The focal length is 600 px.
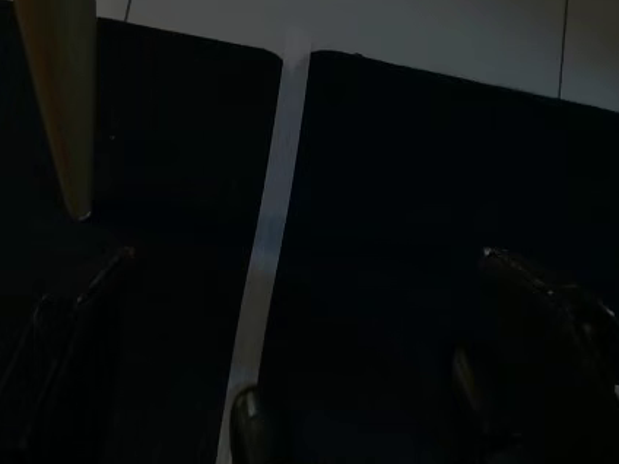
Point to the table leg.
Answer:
(53, 12)

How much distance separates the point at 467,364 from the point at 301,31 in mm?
437

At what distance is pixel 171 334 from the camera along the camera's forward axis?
0.634 meters

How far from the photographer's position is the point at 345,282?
2.227ft

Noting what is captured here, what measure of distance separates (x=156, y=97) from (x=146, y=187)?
108mm

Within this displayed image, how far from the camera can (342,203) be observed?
69.3 cm

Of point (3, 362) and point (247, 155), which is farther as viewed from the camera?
point (247, 155)

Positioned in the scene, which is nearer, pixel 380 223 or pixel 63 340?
pixel 63 340

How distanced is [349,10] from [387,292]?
1.174ft

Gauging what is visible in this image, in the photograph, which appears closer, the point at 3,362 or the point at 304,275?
the point at 3,362

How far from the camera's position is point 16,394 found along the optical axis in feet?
0.225

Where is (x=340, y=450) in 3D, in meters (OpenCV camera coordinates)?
(0.033, 0.231, 0.647)

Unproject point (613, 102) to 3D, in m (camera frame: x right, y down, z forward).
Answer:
(0.412, -0.176, 0.822)

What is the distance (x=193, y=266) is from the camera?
649 millimetres

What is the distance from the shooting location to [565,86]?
80.9 cm

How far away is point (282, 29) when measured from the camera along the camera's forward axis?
0.722 metres

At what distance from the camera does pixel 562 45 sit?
819 millimetres

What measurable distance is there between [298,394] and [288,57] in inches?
15.46
